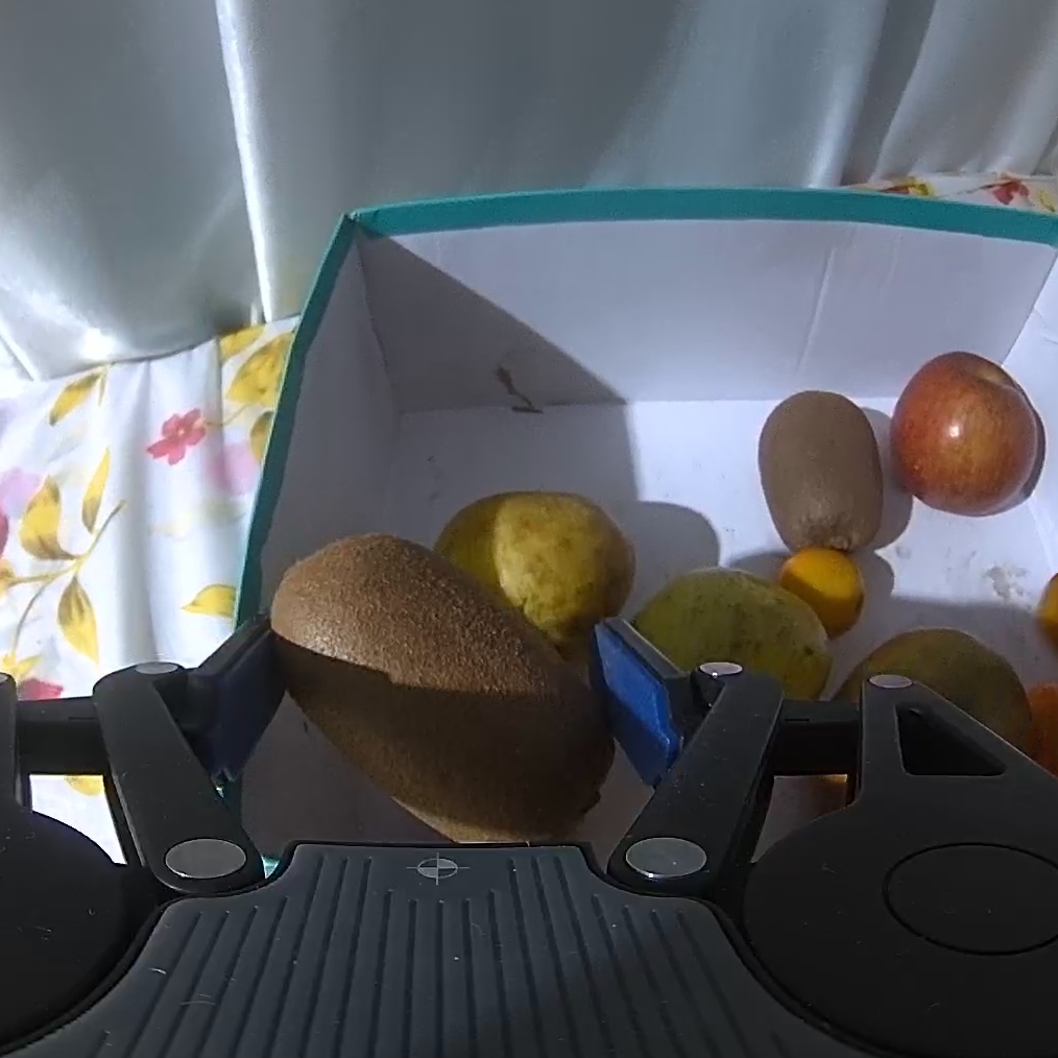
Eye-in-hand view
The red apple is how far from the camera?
0.230 m
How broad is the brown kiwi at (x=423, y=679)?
0.037 m
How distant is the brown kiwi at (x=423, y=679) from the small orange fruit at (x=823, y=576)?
0.168 m
